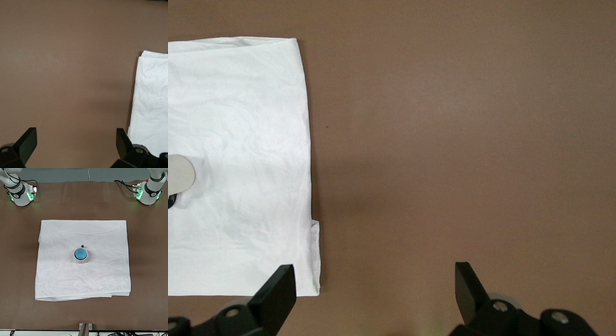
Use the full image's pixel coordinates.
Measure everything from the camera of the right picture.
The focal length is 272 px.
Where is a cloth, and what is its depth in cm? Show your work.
Position in the image: (239, 161)
Opposite edges: (244, 37), (244, 295)
Span in pixels = 295 − 37 = 258 px
Actual span ≈ 60.4 cm
Depth = focal length × actual span / span in pixels = 272 × 60.4 / 258 = 63.7 cm
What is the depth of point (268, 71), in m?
0.59
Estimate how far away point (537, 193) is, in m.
0.63
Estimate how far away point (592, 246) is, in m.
0.65
